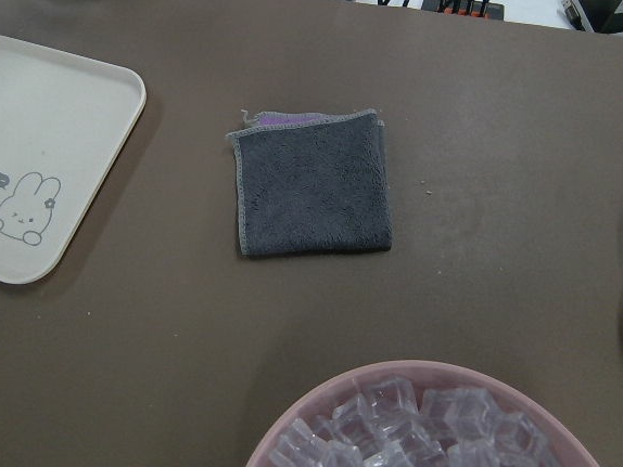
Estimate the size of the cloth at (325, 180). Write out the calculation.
True size ≈ 12.4 cm
Edges: (237, 186), (385, 177)
Apparent size = √((385 - 237)² + (186 - 177)²) = 148 px
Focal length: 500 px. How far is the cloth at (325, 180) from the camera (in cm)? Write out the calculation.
Depth = focal length × true size / apparent size = 500 × 12.4 / 148 = 41.9 cm
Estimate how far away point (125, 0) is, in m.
0.531
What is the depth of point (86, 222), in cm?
43.5
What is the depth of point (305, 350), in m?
0.375
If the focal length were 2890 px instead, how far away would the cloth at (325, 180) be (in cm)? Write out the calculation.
Depth = focal length × true size / apparent size = 2890 × 12.4 / 148 = 242.1 cm
